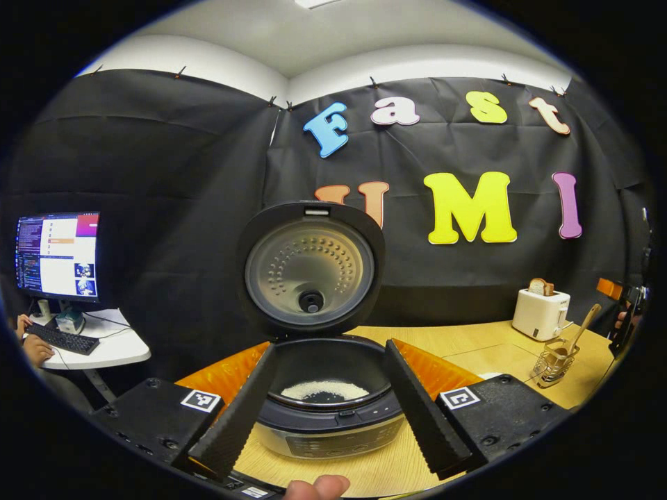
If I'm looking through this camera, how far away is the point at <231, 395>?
7 centimetres.

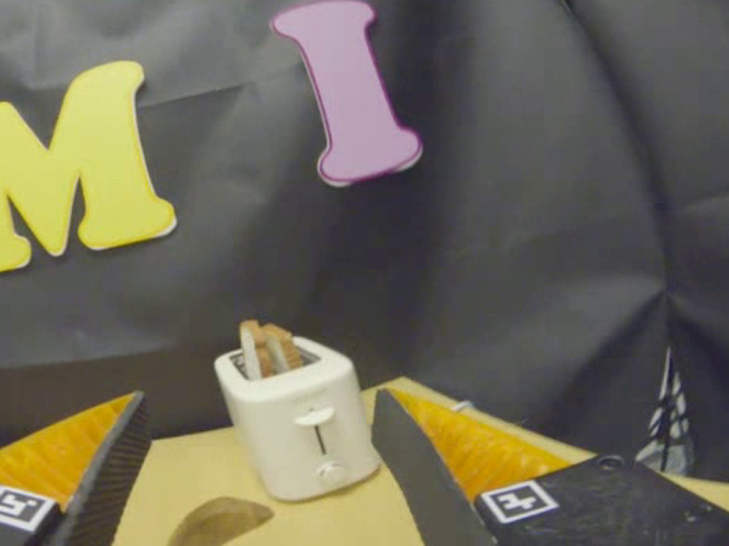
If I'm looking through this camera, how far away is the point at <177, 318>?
58 centimetres.

